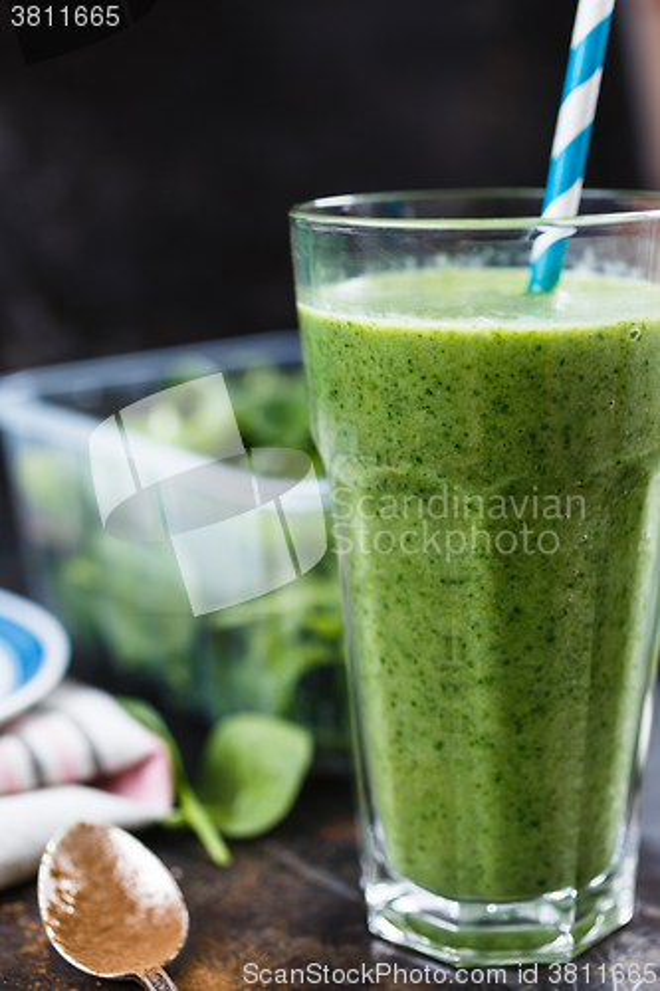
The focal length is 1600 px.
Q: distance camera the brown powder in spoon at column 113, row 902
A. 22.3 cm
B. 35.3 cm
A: B
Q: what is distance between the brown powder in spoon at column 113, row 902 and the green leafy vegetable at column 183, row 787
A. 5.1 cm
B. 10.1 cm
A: A
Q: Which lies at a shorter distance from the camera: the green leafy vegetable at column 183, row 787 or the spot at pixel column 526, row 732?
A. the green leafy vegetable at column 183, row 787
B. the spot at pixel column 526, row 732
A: B
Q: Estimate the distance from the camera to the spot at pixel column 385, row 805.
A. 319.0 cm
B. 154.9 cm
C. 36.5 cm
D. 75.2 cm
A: C
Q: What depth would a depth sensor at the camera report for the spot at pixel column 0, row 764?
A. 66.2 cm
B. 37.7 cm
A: B
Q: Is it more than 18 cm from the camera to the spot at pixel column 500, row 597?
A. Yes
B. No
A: A
